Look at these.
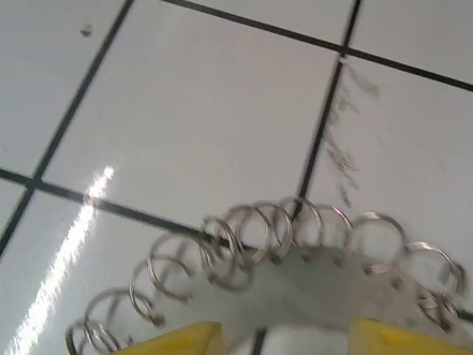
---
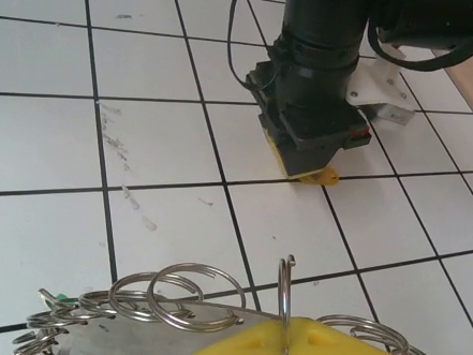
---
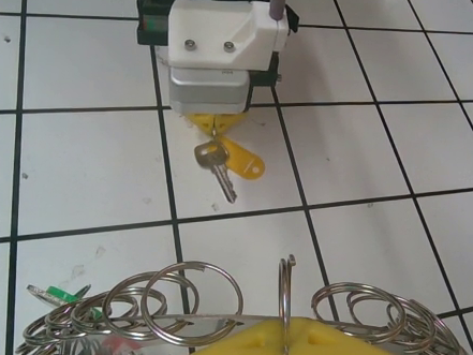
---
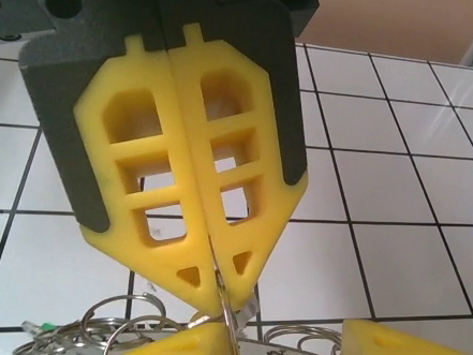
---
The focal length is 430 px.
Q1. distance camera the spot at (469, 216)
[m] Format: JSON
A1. {"estimate_m": 0.439}

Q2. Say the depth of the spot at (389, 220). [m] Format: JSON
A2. {"estimate_m": 0.418}

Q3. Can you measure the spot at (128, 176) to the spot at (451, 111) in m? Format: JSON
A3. {"estimate_m": 0.569}

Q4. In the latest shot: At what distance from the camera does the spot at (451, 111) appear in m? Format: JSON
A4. {"estimate_m": 0.558}

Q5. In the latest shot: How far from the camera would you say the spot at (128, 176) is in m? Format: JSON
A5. {"estimate_m": 0.096}

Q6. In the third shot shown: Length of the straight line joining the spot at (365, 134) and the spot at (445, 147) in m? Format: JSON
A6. {"estimate_m": 0.083}

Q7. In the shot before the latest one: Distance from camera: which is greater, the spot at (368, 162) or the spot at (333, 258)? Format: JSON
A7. {"estimate": "spot at (368, 162)"}

